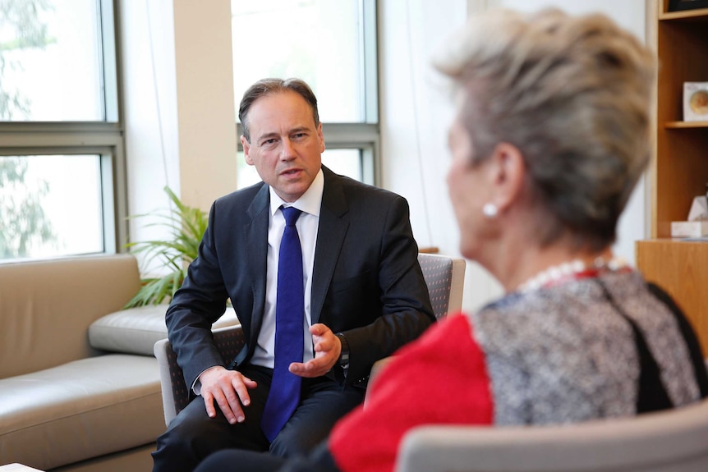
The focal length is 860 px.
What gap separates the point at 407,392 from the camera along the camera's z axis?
0.94 metres

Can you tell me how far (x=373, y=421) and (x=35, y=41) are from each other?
142 inches

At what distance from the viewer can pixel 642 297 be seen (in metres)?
1.00

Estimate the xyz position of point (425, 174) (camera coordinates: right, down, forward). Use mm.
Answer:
(431, -374, 5230)

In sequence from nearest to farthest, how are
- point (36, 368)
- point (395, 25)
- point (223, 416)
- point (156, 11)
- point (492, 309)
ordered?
point (492, 309)
point (223, 416)
point (36, 368)
point (156, 11)
point (395, 25)

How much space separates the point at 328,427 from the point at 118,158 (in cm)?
262

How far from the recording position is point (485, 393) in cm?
92

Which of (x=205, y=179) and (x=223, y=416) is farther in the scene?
(x=205, y=179)

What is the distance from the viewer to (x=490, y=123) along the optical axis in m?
0.99

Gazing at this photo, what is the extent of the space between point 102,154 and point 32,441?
1.91 m

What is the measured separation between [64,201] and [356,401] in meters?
2.51

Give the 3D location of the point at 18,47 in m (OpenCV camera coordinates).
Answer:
(-1.54, -0.87, 3.97)

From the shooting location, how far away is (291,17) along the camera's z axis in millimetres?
5020

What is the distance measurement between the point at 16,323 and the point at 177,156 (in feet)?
3.61

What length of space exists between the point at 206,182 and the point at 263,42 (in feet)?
3.62

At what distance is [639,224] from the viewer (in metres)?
4.37

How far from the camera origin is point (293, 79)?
2408 millimetres

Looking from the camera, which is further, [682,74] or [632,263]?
[632,263]

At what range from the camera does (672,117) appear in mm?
3605

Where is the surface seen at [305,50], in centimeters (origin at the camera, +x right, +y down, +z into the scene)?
(-29, -110, 511)

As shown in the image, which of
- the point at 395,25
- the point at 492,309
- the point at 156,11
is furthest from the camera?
the point at 395,25

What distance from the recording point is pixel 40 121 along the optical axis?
13.3ft

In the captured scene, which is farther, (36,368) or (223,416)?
(36,368)
